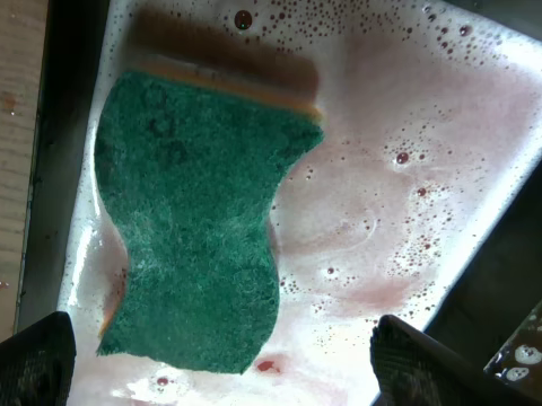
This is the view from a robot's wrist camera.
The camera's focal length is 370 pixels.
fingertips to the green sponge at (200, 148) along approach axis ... 5 cm
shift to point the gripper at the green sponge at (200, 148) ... 1 cm to the left / 3 cm up
